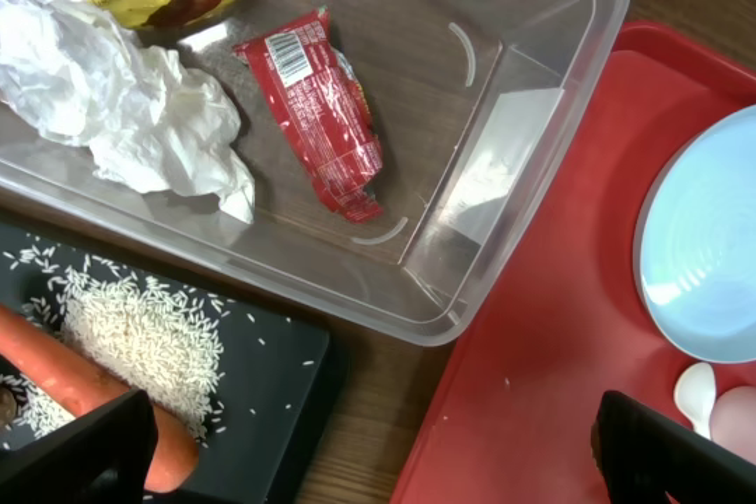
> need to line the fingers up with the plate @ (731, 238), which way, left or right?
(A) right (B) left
(A) right
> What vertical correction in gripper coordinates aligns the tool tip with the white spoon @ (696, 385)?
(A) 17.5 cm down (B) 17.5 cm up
(A) 17.5 cm down
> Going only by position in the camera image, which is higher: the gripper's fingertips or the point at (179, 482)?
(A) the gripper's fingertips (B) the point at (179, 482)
(A) the gripper's fingertips
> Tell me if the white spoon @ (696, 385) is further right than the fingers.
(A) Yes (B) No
(A) Yes
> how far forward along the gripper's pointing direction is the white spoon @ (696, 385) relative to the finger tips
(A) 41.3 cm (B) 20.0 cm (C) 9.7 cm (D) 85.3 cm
(B) 20.0 cm
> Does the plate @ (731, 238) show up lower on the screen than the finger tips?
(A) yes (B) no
(B) no
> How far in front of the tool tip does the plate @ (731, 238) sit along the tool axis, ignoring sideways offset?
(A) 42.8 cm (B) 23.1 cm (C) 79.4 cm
(B) 23.1 cm
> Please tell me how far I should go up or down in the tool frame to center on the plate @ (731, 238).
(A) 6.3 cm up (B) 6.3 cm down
(B) 6.3 cm down
